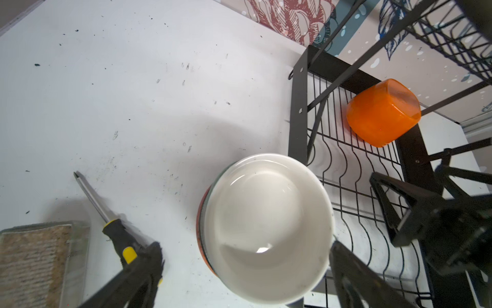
Query: I'd like to know the width of the plain white bowl located at [265, 226]. (Unit: cm)
Result: About 11.1 cm
